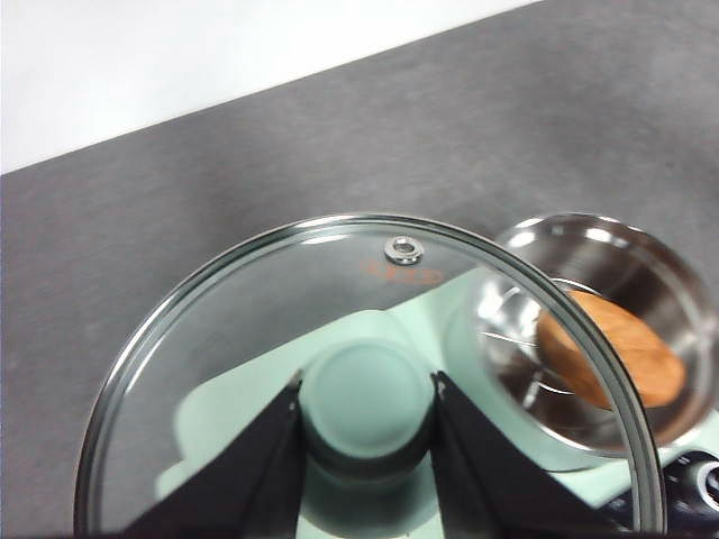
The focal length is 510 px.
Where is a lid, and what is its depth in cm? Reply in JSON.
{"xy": [233, 330], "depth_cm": 16.8}
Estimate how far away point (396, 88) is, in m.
0.58
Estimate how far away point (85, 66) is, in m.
0.45
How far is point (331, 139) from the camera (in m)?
0.54
